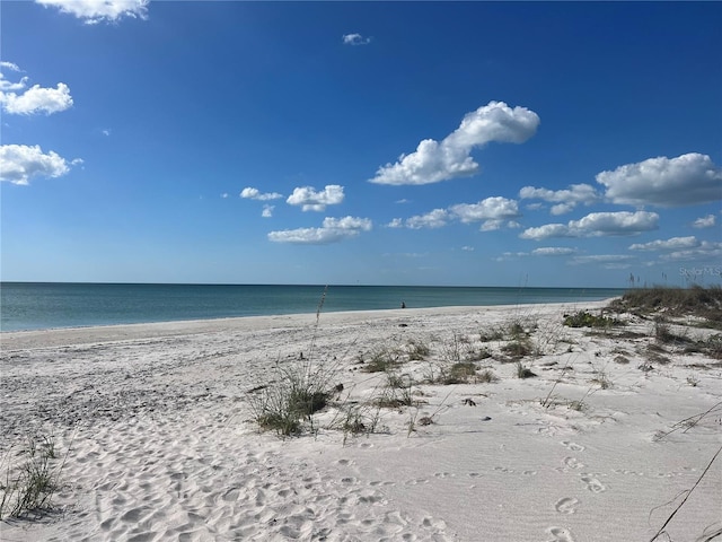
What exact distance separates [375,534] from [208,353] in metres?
10.2

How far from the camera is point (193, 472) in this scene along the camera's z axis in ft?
13.9

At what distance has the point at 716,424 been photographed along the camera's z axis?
4965mm

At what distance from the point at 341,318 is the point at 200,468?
20.1 metres

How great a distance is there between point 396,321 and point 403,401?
611 inches

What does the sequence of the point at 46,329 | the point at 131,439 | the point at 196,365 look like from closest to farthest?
the point at 131,439 < the point at 196,365 < the point at 46,329

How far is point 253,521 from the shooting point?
3.33 metres

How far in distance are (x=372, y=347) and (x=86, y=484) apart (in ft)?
28.7

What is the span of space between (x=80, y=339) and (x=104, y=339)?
84cm

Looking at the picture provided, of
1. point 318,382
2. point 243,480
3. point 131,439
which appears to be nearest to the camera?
point 243,480

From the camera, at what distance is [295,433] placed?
5.23m

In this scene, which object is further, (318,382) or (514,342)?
(514,342)

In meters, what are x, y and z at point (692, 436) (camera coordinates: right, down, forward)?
(3.24, 1.62, 4.60)

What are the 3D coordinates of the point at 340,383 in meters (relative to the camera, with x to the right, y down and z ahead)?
(-0.34, 1.85, 7.74)

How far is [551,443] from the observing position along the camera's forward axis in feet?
14.8

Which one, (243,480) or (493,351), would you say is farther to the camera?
(493,351)

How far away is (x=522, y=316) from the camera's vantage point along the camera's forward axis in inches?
749

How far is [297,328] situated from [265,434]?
1432 centimetres

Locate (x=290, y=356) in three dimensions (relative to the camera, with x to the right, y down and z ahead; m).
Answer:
(-1.72, 2.08, 11.48)

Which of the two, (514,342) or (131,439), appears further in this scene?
(514,342)

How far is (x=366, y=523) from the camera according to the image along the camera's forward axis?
3230mm

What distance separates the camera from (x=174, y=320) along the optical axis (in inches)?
1130

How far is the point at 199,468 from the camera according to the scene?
434cm
